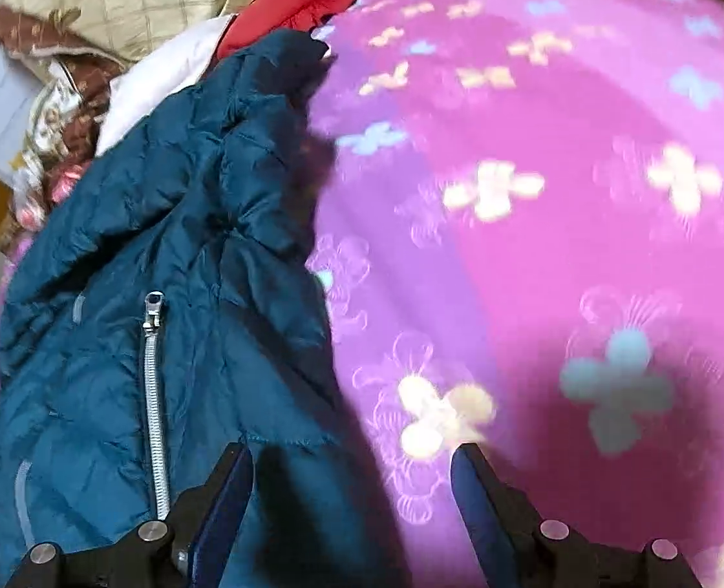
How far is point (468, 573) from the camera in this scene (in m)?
0.096

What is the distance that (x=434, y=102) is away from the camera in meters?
0.229

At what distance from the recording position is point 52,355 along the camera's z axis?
0.969 ft

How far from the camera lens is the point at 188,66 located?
1.862ft

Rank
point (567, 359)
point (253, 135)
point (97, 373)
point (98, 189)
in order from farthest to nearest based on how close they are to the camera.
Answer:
1. point (98, 189)
2. point (253, 135)
3. point (97, 373)
4. point (567, 359)

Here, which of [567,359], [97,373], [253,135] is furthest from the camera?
[253,135]

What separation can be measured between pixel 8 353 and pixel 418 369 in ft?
1.703

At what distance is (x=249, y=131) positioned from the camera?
21.9cm

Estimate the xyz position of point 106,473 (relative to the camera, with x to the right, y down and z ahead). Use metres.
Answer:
(-0.129, 0.086, 0.155)

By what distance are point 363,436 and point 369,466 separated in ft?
0.037

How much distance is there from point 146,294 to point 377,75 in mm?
234

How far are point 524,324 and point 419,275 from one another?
0.049 metres

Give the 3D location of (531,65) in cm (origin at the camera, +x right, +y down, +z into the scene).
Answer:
(10.7, -15.0, 20.9)

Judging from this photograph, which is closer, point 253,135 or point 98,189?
point 253,135

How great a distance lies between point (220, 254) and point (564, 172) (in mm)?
168

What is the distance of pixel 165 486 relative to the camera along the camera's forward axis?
14.7 centimetres

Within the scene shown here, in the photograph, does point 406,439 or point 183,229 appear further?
point 183,229

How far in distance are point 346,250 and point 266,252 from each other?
0.131 feet

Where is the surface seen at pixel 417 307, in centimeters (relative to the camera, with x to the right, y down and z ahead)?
(2.2, 0.5, 15.5)

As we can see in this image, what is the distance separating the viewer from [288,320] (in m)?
0.169

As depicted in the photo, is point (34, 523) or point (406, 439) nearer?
point (406, 439)

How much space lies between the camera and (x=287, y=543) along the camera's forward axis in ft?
0.339

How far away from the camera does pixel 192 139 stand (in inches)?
10.54
